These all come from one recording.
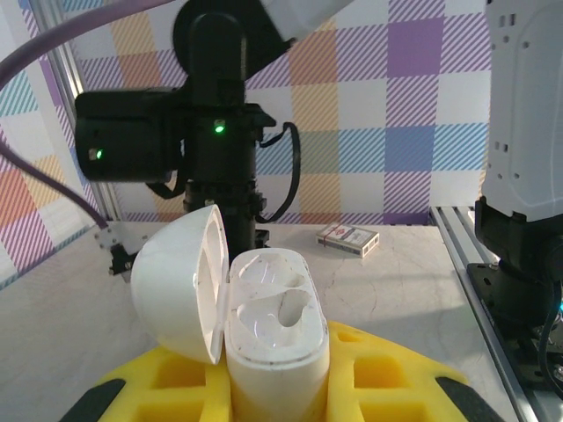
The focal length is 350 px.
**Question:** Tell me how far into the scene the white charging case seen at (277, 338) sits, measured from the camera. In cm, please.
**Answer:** 6.4

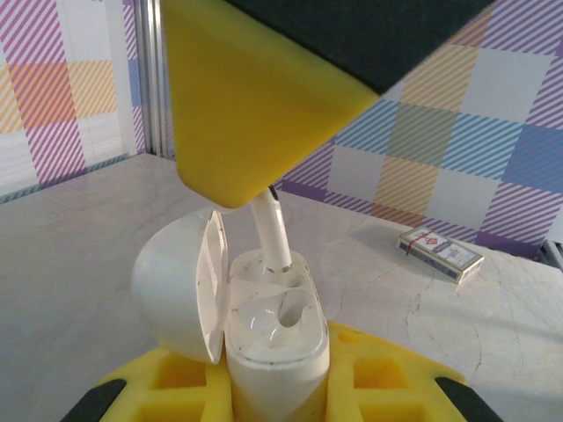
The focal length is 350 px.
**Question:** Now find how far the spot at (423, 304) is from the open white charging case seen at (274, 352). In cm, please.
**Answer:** 35.3

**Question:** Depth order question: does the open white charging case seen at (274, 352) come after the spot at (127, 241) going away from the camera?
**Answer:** No

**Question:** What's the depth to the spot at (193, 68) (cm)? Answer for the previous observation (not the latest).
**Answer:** 20.9

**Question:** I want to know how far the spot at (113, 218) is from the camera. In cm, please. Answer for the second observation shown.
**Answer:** 45.6

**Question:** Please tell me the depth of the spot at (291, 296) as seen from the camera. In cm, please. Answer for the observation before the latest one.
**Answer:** 7.6

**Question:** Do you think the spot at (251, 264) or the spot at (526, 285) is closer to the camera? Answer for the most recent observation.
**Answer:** spot at (251, 264)

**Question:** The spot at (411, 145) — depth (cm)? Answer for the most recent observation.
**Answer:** 55.7

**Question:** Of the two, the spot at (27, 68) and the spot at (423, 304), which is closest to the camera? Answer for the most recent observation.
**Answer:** spot at (423, 304)

